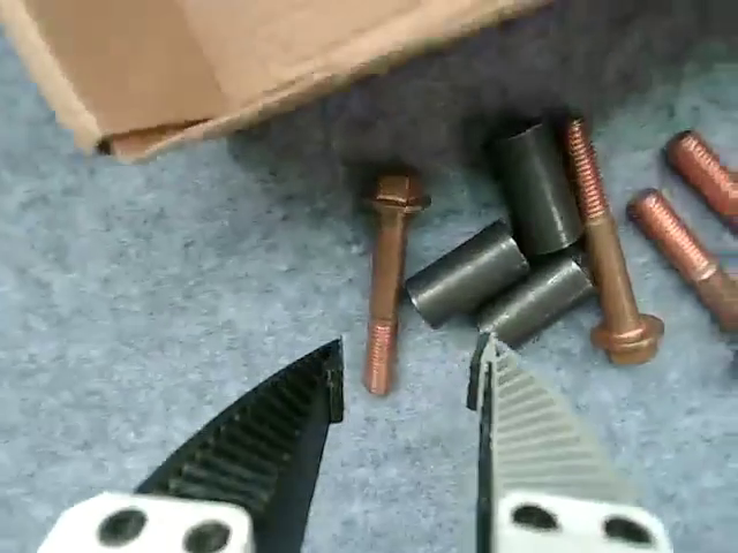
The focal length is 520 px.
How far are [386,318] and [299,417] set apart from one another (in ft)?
0.187

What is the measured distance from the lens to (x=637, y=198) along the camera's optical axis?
14.4cm

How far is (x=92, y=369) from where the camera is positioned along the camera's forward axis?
167mm

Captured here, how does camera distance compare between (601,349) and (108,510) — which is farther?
(601,349)

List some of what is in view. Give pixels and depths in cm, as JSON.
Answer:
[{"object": "carpet", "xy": [174, 298], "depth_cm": 15.8}, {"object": "bolt", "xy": [388, 277], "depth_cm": 14.8}]

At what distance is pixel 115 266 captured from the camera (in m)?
0.155

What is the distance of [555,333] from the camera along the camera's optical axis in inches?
6.29

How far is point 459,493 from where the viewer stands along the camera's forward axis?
0.601 feet

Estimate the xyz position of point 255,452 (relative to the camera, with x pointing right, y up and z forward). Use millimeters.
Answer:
(-18, -31, 90)

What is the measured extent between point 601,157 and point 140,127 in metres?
0.114

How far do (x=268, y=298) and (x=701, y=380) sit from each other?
138 millimetres

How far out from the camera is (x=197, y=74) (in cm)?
12.4

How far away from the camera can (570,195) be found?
5.28 inches

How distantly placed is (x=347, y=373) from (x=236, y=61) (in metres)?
0.096

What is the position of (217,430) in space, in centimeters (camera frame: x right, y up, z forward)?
(-2.5, -2.9, 9.4)

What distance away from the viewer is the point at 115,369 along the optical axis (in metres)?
0.167

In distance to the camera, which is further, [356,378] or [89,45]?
[356,378]
